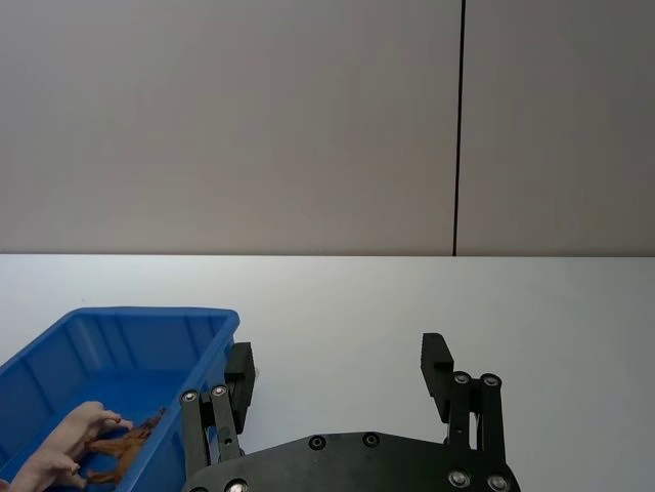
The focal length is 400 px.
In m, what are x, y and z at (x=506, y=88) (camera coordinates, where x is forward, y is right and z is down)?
(0.468, 0.211, -0.185)

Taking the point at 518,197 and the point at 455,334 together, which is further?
the point at 518,197

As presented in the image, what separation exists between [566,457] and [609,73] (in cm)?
39.9

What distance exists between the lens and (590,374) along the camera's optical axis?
13.96 inches

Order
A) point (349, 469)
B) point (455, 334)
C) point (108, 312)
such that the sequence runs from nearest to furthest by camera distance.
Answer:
point (349, 469), point (108, 312), point (455, 334)

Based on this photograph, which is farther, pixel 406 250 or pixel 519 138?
pixel 406 250

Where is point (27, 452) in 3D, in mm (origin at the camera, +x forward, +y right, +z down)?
(328, -245, 169)

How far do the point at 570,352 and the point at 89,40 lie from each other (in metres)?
0.688

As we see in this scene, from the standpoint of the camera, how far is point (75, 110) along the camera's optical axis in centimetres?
58.7

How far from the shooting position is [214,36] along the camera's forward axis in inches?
20.00

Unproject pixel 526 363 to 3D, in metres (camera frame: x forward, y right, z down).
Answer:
(0.373, 0.187, 0.109)

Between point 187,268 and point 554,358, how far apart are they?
0.490 metres

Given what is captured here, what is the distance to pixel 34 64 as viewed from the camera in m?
0.567

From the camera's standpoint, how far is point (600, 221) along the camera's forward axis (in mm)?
512

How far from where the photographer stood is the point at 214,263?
61.7cm

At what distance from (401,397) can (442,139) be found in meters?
0.320

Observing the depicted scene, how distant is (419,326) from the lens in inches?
17.22

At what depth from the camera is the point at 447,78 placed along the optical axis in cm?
47.7

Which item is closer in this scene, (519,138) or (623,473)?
(623,473)

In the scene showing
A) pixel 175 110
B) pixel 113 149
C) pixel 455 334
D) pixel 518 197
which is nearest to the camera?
pixel 455 334

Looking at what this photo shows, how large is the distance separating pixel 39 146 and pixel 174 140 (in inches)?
9.21

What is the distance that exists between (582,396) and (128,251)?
0.665 metres

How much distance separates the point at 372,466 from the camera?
10.5cm
